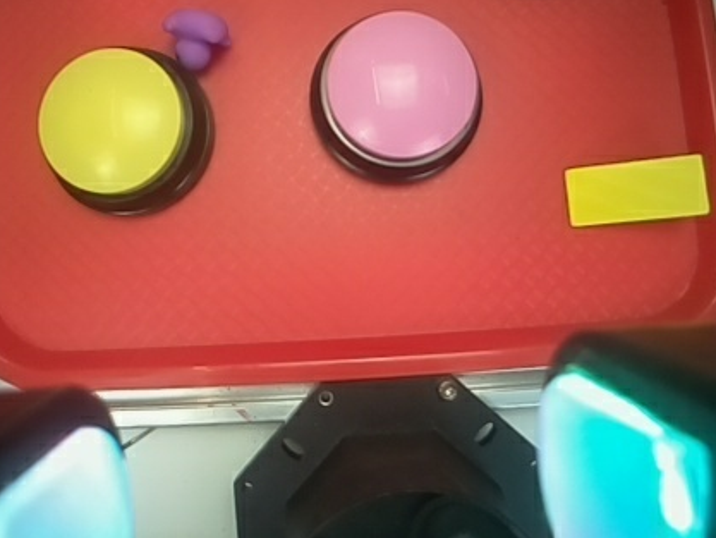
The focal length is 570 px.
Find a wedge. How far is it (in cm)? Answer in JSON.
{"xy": [639, 189], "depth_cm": 28.4}
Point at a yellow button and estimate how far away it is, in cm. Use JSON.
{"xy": [115, 126], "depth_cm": 26.2}
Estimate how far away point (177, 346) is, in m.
0.29
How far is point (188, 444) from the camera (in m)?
0.29
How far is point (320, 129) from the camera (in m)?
0.29
